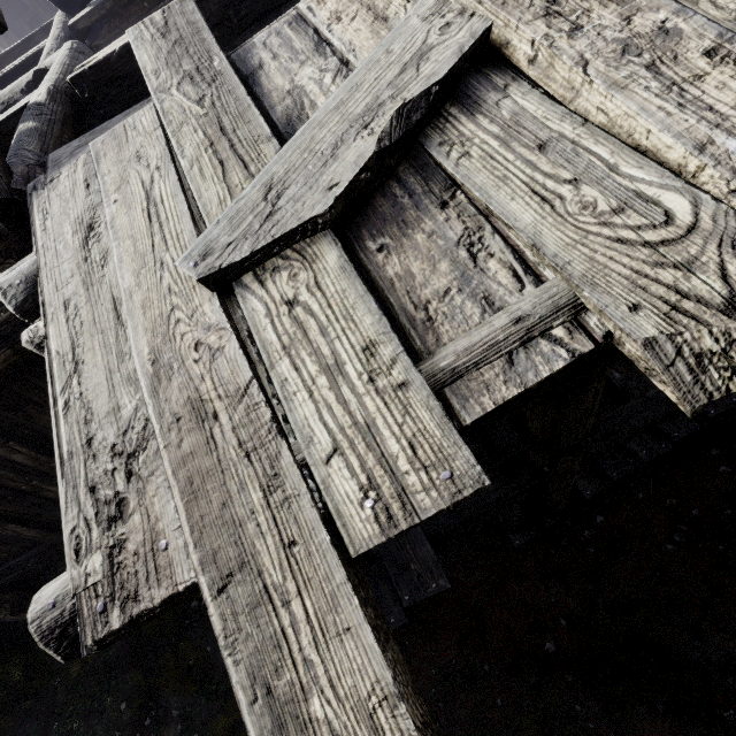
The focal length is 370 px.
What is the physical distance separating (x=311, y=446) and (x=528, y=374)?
2.45 ft

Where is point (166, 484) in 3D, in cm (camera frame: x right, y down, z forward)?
(-76, 44, 139)

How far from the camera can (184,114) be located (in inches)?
77.7

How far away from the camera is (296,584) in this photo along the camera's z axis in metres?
1.14

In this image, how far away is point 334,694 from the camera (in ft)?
3.37

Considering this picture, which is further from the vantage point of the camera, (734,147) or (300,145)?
(300,145)

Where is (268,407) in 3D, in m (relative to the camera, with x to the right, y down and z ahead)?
(-0.36, 0.14, 1.34)

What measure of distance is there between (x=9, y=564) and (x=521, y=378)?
22.7 ft

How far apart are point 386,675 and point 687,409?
3.63 feet

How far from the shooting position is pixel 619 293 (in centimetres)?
108

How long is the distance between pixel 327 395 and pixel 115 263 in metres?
1.41

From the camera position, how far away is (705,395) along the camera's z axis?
100 cm

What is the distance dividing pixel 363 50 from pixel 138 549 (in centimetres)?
248

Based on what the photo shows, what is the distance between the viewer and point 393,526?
3.67 ft

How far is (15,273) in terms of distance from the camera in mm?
2154

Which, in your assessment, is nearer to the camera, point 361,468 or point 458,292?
point 361,468

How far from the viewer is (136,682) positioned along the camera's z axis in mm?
5801

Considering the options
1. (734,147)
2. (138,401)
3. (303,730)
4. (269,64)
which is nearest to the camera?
(303,730)

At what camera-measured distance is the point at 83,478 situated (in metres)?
1.49

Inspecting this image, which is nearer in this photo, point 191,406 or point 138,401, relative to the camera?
point 191,406

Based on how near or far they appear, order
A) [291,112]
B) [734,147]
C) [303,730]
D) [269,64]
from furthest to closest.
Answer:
[269,64]
[291,112]
[734,147]
[303,730]

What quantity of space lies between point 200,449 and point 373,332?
30.6 inches

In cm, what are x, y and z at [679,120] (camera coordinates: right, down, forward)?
(99, -79, 117)
